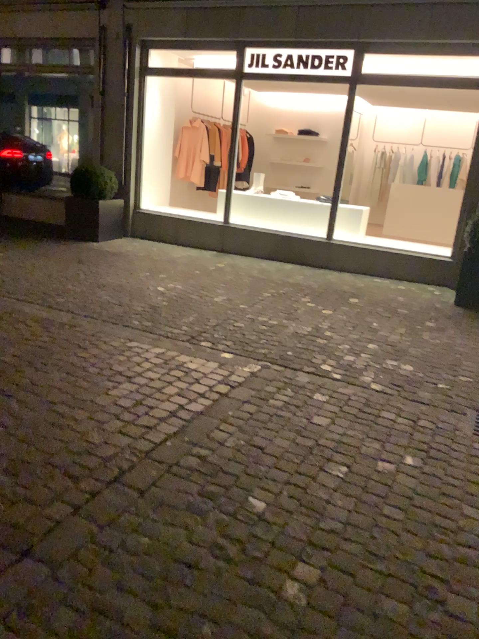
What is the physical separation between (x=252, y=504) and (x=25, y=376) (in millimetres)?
1702

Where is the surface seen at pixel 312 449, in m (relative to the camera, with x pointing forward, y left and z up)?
(2.65, -0.36, -0.68)

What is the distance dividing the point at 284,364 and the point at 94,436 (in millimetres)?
1564

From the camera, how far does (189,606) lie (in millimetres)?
1671

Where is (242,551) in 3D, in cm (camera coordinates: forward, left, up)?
(191, -1, -86)

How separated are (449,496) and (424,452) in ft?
1.29

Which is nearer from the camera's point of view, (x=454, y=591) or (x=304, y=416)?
(x=454, y=591)

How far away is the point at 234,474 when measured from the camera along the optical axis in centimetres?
238

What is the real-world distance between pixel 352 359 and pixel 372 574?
2.21m

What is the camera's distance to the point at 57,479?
7.35ft

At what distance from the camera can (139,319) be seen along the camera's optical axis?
444cm

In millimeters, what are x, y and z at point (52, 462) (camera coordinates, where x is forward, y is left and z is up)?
(2357, 822, -659)

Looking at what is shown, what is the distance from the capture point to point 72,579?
68.1 inches

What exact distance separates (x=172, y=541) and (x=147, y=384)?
138 centimetres

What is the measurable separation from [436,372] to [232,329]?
5.26ft

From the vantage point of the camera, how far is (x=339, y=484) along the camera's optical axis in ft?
7.77

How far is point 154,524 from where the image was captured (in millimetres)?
2016

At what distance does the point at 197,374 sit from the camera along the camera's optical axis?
3.43 m

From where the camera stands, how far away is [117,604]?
5.41 ft
